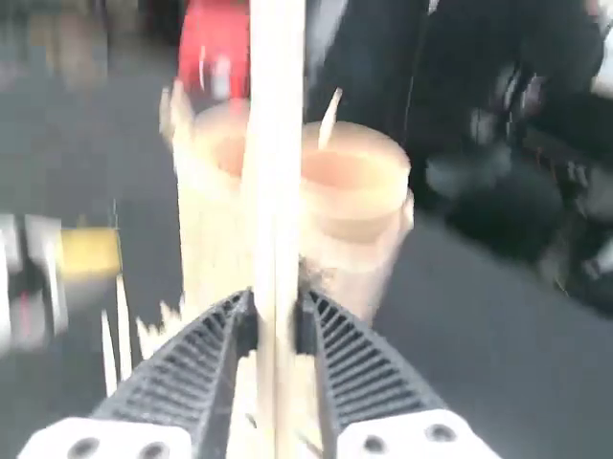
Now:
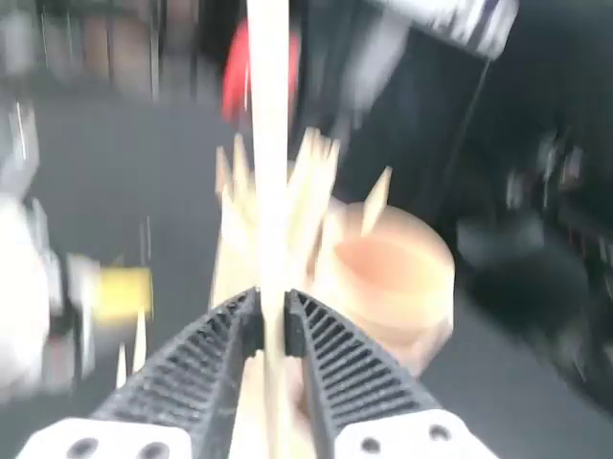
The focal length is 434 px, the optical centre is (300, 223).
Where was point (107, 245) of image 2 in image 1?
[68, 211]
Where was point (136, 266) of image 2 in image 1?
[100, 226]
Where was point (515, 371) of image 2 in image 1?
[490, 278]
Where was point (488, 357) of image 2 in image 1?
[463, 269]
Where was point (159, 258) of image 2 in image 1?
[123, 218]
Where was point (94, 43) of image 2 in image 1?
[41, 41]
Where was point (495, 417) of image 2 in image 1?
[474, 321]
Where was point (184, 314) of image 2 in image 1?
[154, 265]
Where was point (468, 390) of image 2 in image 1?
[446, 300]
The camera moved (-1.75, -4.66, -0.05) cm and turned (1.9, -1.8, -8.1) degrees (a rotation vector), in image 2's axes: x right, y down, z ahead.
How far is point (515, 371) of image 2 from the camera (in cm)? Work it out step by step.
Match in image 1: (490, 278)
Lens distortion: small
Corrected for the turn = (490, 278) rotated by (-1.9, 1.8, 8.1) degrees = (497, 321)
Parallax in y = 321 - 371 = -50 px
Pixels from centre = 321 - 223 = 98 px
Depth = (focal length · move down - pixels from centre · move ahead) / parallax = (434 · (-4.66) - 98 · (-0.05)) / (-50) = (-2022.44 - (-4.9)) / (-50) = -2017.54 / (-50) = 40.4 cm
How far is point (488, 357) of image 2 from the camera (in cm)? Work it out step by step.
Match in image 1: (463, 269)
Lens distortion: small
Corrected for the turn = (463, 269) rotated by (-1.9, 1.8, 8.1) degrees = (470, 308)
Parallax in y = 308 - 357 = -49 px
Pixels from centre = 308 - 223 = 85 px
Depth = (focal length · move down - pixels from centre · move ahead) / parallax = (434 · (-4.66) - 85 · (-0.05)) / (-49) = (-2022.44 - (-4.25)) / (-49) = -2018.19 / (-49) = 41.2 cm
